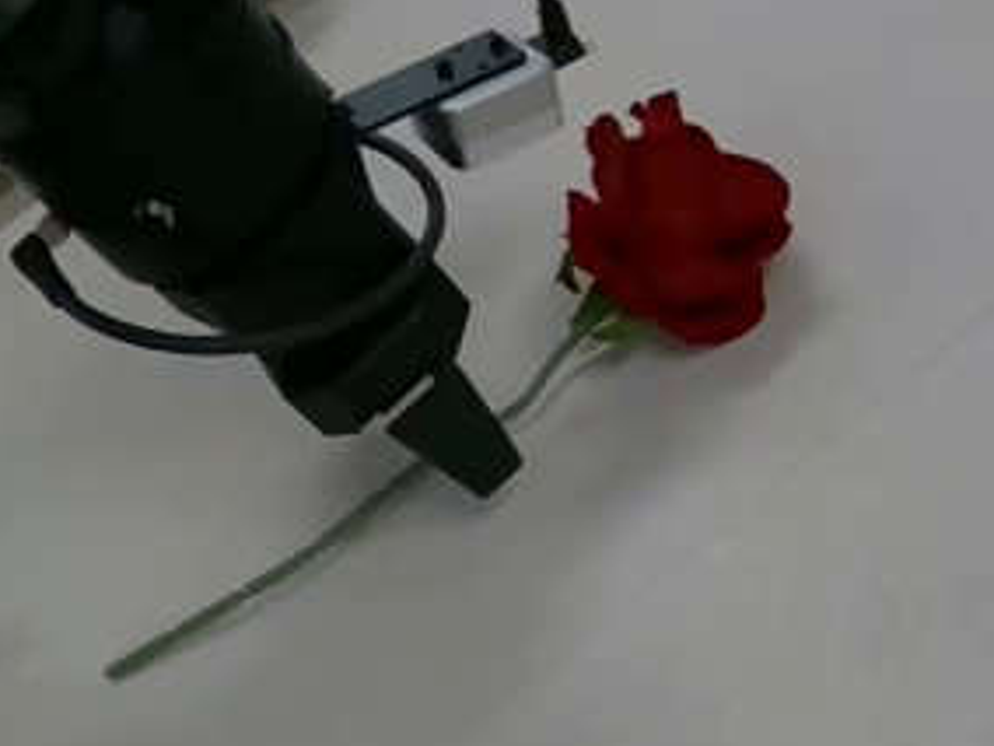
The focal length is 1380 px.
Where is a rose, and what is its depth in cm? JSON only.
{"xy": [687, 236], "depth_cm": 48.1}
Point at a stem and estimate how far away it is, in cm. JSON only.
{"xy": [530, 394], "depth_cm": 52.7}
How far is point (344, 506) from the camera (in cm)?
53.4
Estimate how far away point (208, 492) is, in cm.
56.8
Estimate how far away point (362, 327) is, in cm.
42.2
